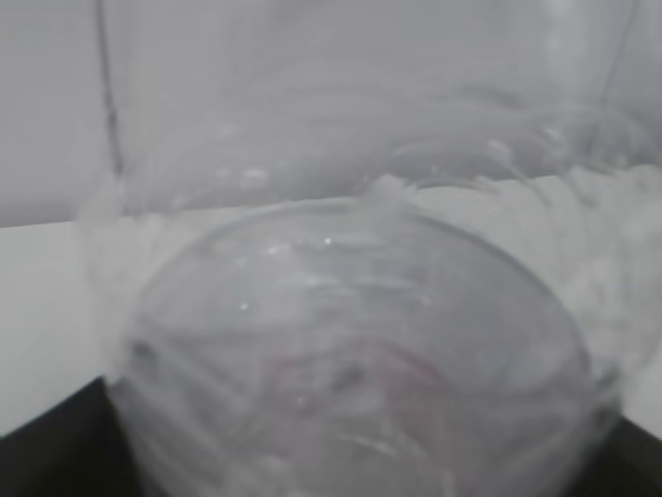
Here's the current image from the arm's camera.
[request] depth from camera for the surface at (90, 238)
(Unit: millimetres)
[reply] Somewhere near 297 millimetres.
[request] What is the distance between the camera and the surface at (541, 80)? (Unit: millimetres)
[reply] The depth is 410 millimetres.
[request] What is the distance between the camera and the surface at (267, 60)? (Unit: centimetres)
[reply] 33.7 centimetres, roughly.
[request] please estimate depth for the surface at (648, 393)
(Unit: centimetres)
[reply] Its depth is about 22.2 centimetres.
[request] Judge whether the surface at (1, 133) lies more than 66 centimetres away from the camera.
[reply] no
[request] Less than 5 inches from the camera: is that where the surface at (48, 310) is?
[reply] no
